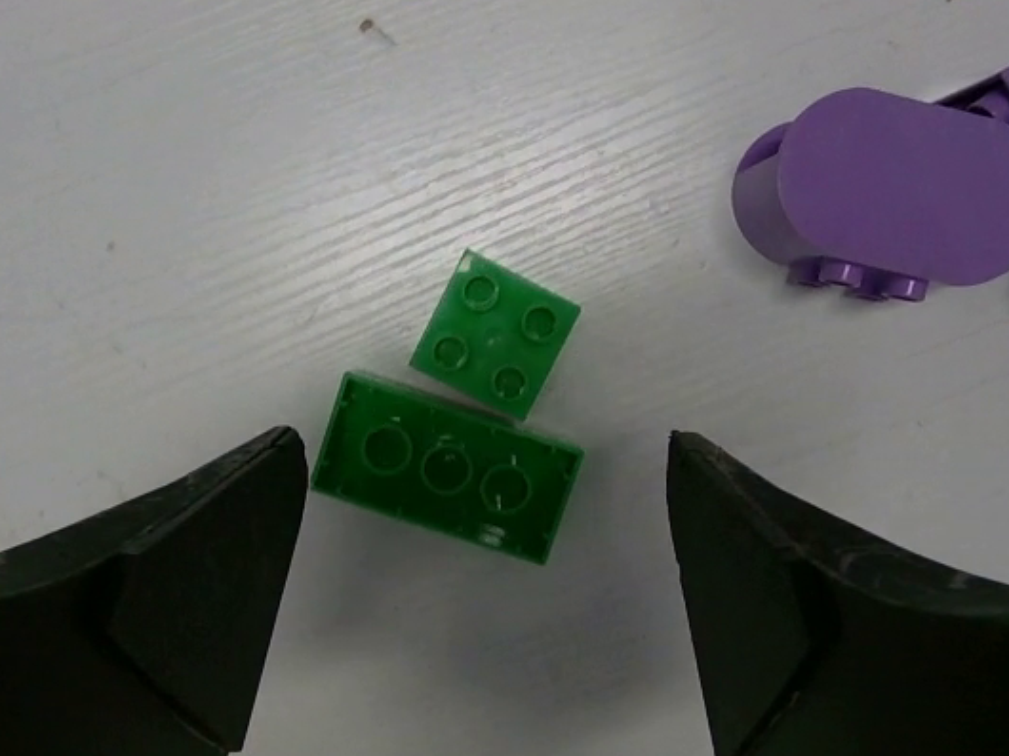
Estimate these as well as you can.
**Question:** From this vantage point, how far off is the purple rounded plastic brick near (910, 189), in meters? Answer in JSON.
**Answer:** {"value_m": 0.167}

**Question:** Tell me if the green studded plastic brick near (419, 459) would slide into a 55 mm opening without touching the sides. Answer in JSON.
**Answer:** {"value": true}

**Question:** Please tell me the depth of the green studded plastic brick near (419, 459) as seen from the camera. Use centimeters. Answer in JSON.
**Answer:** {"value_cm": 19.1}

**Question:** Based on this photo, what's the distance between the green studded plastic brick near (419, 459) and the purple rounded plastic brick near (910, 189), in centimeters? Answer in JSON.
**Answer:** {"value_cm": 13.2}

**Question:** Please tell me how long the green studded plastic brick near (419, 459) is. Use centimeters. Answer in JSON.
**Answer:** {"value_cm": 6.3}

